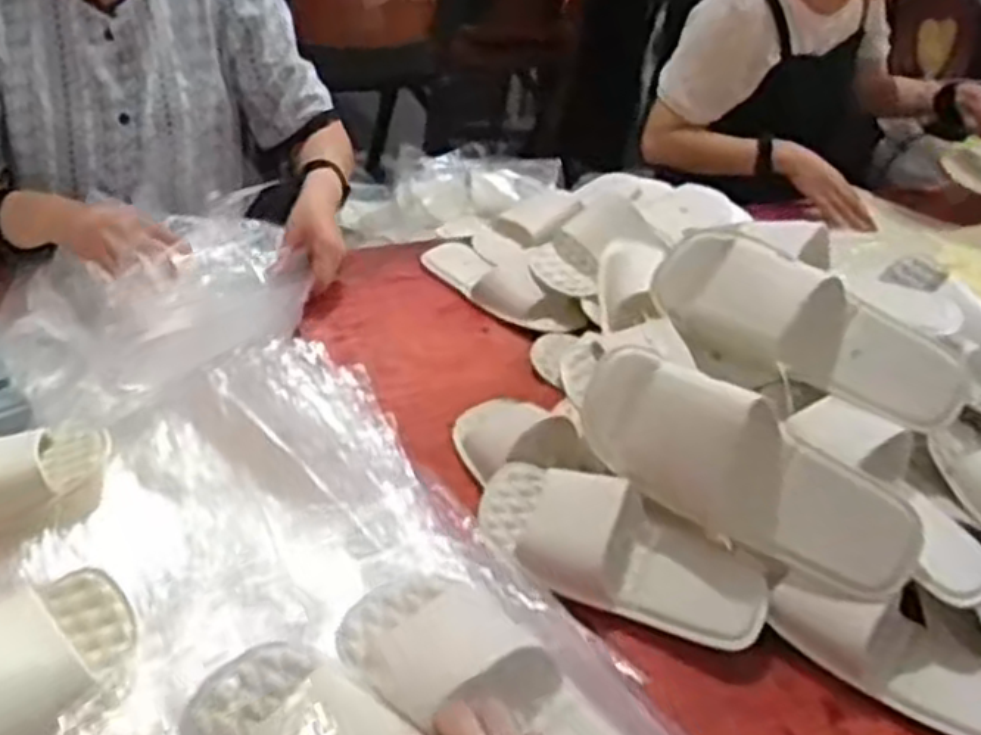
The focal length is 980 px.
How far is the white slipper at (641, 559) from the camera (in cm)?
82.1
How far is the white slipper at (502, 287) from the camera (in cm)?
121.5
